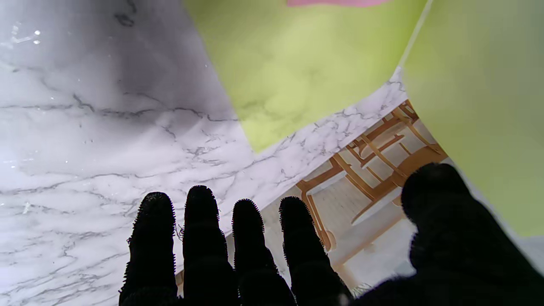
What's the as-the-crow-flies distance from the surface at (234, 29) to the surface at (142, 58)?
=> 0.056 m
distance the surface at (314, 123) and the surface at (328, 135)
=> 0.075 m
Give me the depth of the surface at (370, 281).
=> 0.509 m
What's the as-the-crow-flies distance from the surface at (370, 281) to the surface at (28, 187)?
=> 0.587 m
Let me know the depth of the surface at (234, 29).
=> 0.140 m
